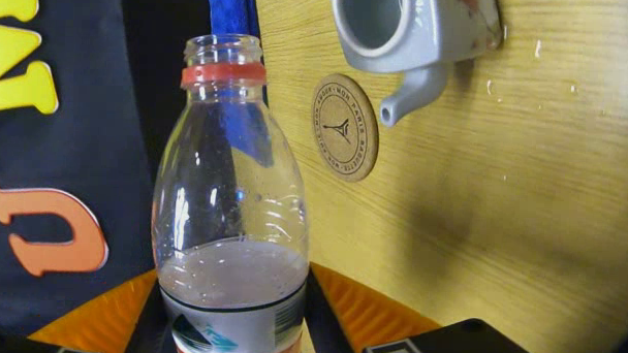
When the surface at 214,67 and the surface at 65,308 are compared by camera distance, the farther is the surface at 65,308.
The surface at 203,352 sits 10 centimeters from the camera.
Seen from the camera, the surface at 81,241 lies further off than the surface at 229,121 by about 49 centimeters.
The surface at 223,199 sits 9 centimeters from the camera.
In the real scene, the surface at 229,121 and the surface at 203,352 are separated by 9 centimeters, point to point.
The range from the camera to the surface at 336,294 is 11 centimeters.
